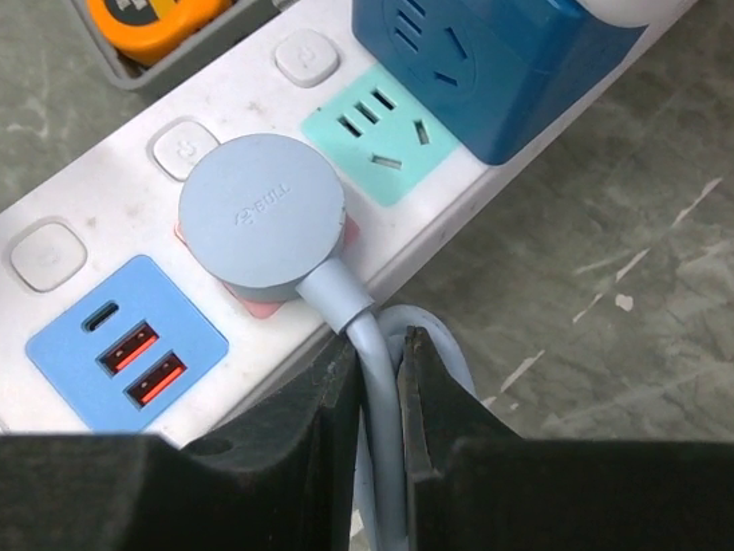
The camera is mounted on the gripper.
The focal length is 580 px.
Prompt: Give the depth of the spot at x=624, y=39 relative to the camera. Report lengths in inches. Roughly is fine. Answer in JSON.
Response: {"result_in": 5}

Prompt: In the actual world, the spot at x=624, y=39 is how far from the spot at x=102, y=231? Report lengths in inches. Roughly is fine. Answer in JSON.
Response: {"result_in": 5}

Prompt: Estimate the distance between the camera and the spot at x=585, y=16. Report lengths in inches. Roughly is fine. Answer in JSON.
Response: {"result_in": 4}

